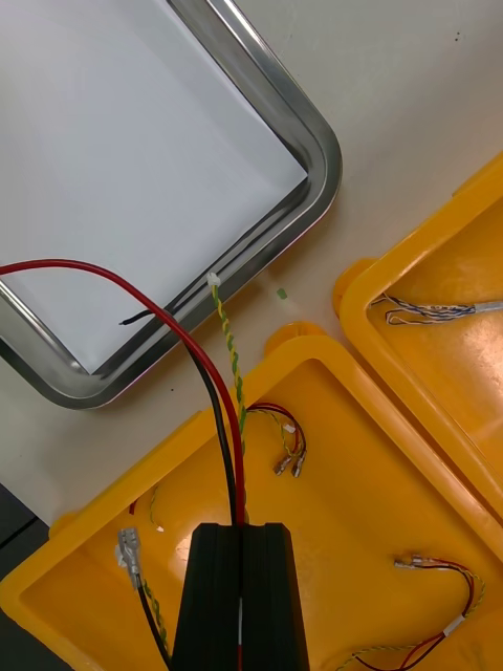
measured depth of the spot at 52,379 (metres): 0.29
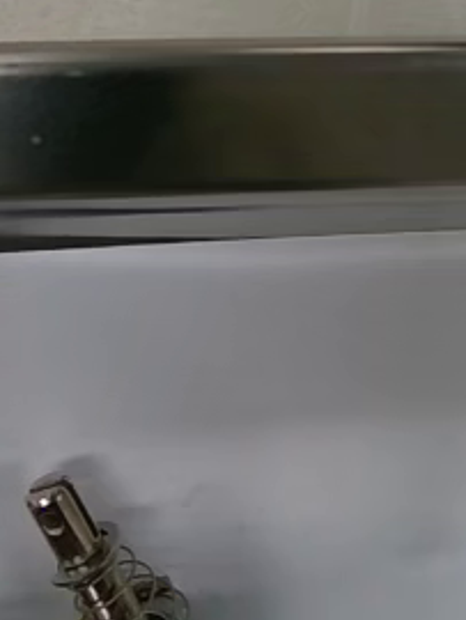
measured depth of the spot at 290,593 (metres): 0.12
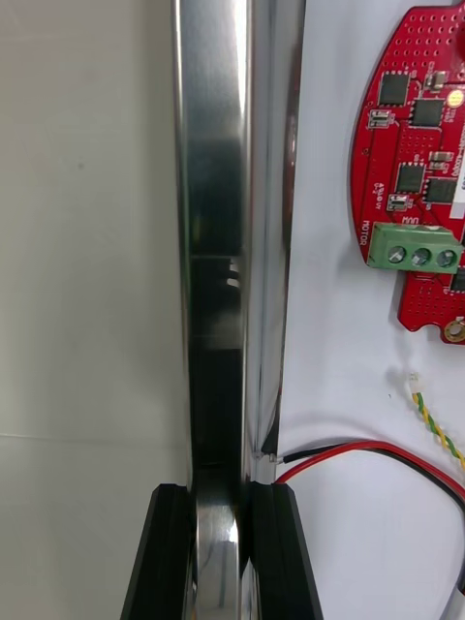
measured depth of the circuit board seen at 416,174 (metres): 0.09
